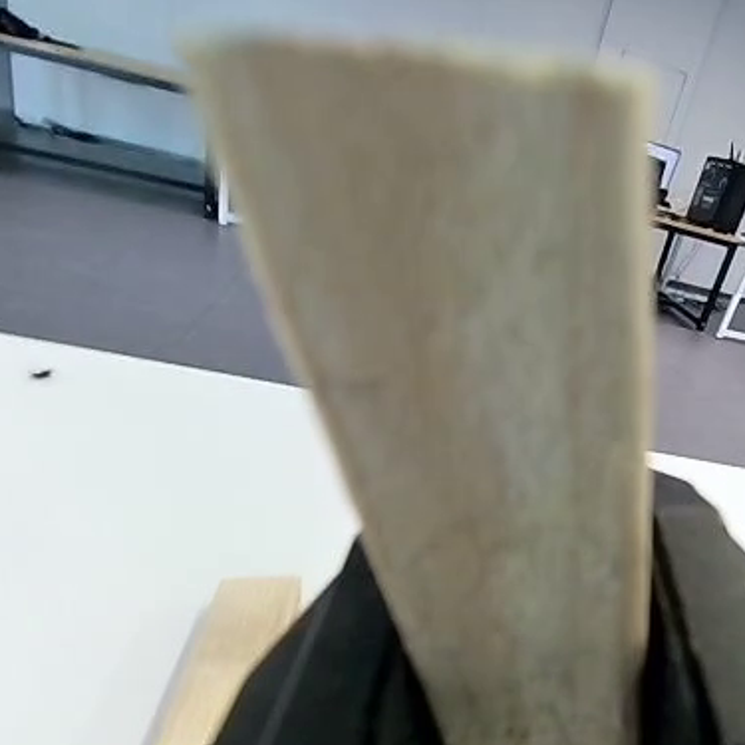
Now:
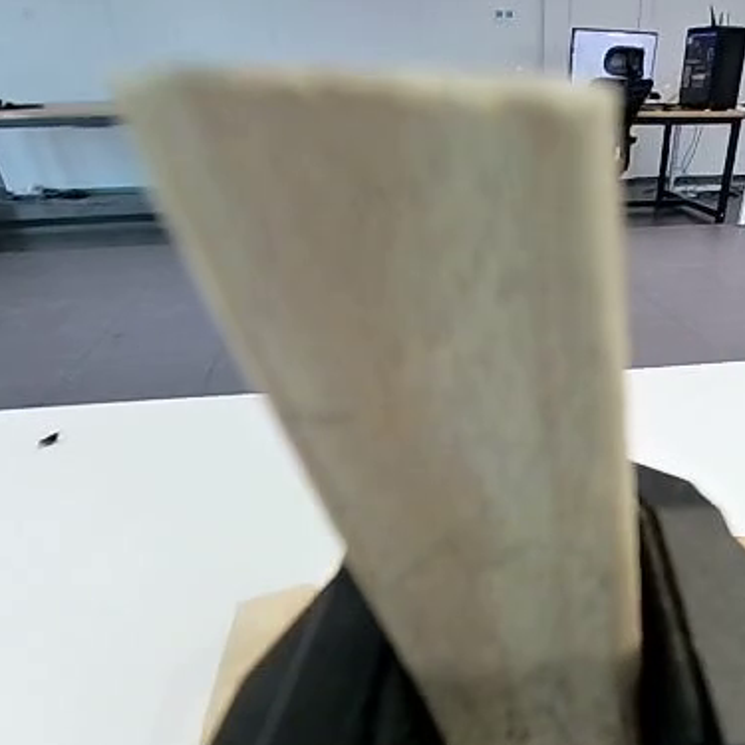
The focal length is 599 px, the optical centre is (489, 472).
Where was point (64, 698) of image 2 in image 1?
[18, 641]
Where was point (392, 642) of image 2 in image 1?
on the gripper
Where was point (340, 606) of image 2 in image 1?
on the gripper
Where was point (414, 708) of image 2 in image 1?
on the gripper
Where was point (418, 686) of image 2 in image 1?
on the gripper
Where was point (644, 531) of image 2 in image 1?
on the gripper
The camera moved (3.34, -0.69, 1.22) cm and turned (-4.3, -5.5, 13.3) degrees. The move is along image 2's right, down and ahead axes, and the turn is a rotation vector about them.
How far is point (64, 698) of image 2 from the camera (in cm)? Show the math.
Match in image 1: (18, 641)
Lens distortion: small
With the camera's turn undone = (18, 641) rotated by (4.3, 5.5, -13.3) degrees = (155, 673)
Shift in x = 155 - 64 = 91 px
Pixels from centre = 155 - 489 = -334 px
Depth = (focal length * move right - pixels from centre * move ahead) / shift = (599 * 3.34 - (-334) * 1.22) / 91 = (2000.66 - (-407.48)) / 91 = 2408.14 / 91 = 26.5 cm
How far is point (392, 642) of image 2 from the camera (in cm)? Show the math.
Match in image 1: it moves with the camera, so can't triangulate
Estimated depth ≈ 5.9 cm
